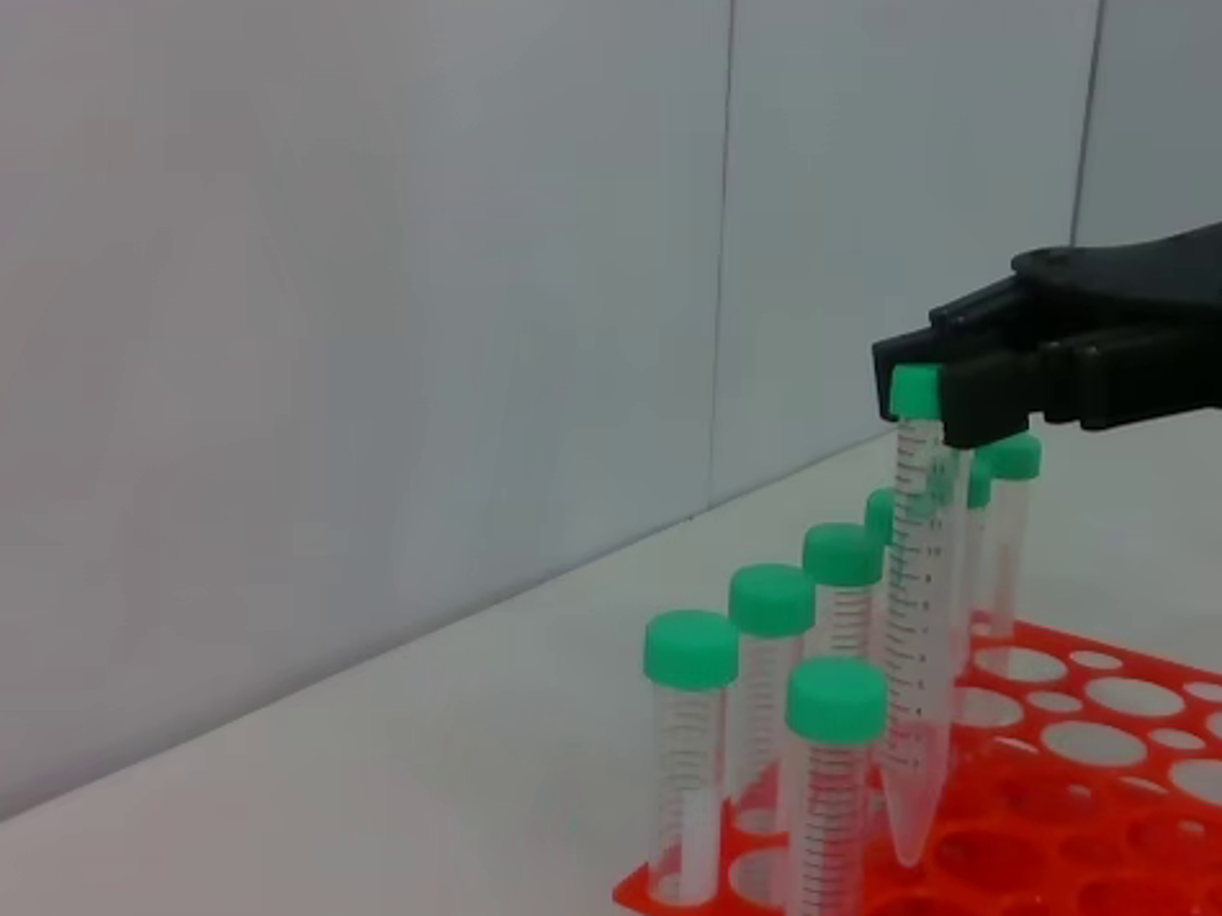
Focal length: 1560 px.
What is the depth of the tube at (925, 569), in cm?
38.4
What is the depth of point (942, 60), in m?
0.815
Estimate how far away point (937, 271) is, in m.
0.869
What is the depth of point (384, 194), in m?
0.540
